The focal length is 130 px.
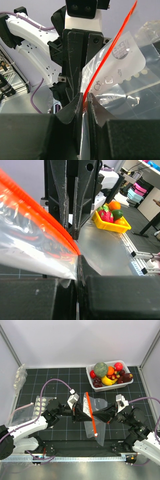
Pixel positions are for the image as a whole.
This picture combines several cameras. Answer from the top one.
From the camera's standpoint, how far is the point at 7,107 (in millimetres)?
796

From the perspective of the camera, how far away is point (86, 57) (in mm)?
188

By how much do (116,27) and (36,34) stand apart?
549 millimetres

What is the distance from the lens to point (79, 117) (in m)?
0.100

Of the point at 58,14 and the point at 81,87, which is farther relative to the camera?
the point at 58,14

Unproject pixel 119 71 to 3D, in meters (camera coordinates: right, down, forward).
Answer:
(0.049, -0.010, 0.161)

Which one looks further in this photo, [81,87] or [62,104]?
[62,104]

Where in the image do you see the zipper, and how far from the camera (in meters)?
(112,46), 0.154 meters

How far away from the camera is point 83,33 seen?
0.182 metres

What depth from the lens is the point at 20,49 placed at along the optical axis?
1.535 feet

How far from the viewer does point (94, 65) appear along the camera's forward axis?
164 millimetres

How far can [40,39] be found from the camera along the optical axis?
13.91 inches

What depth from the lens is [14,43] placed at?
0.460 m

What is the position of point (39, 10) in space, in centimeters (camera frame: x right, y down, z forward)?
(-20.0, -34.5, 65.7)

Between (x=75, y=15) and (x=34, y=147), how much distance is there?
193 millimetres

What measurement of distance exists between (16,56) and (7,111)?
317 mm

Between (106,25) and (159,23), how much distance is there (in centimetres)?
28.9

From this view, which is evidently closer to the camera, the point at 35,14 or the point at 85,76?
the point at 85,76
